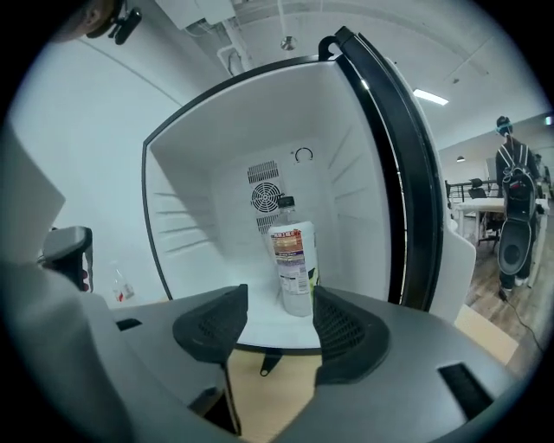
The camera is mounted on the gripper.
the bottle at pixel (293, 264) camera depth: 0.210 m
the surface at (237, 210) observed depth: 0.380 m
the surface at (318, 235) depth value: 0.342 m
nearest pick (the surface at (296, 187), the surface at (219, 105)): the surface at (219, 105)
